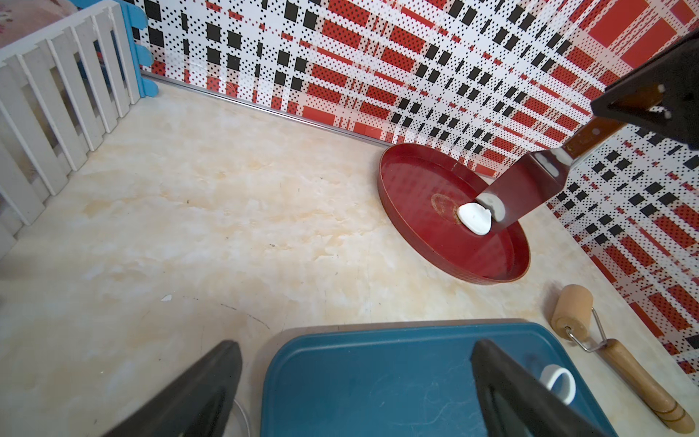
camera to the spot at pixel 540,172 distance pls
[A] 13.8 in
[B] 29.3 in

[A]

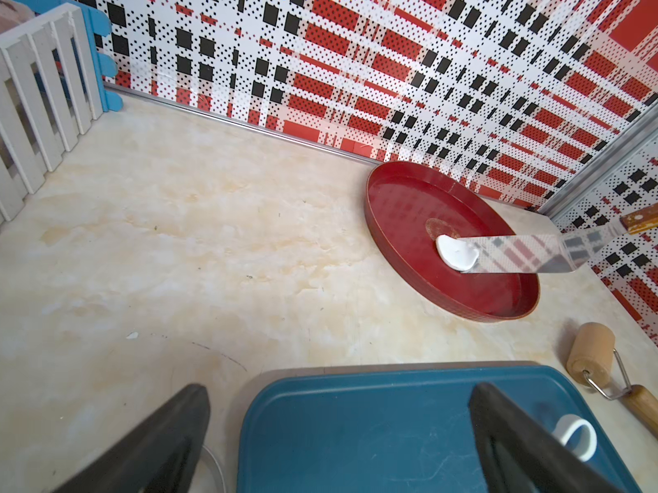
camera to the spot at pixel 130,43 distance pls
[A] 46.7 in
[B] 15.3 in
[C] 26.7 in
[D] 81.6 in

[B]

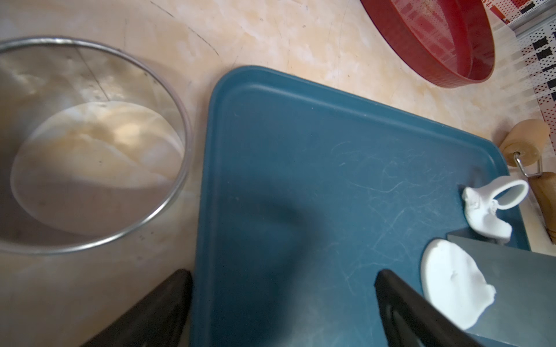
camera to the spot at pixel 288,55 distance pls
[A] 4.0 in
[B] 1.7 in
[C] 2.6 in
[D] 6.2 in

[D]

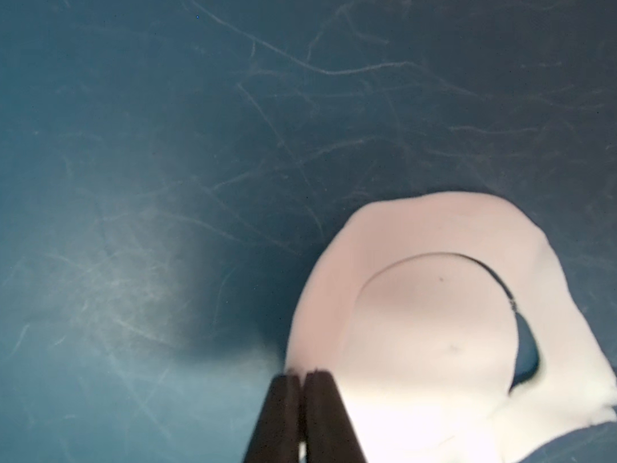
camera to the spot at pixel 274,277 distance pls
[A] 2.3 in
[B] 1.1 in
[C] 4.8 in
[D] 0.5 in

[C]

